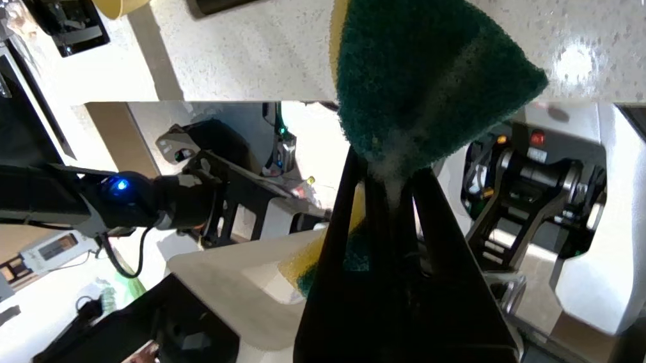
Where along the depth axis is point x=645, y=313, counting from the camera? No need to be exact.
About 1.04m.
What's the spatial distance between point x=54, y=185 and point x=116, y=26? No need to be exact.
About 0.29m.
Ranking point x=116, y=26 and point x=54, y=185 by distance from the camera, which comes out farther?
Point x=116, y=26.
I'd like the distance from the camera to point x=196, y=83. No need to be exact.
About 0.55m.
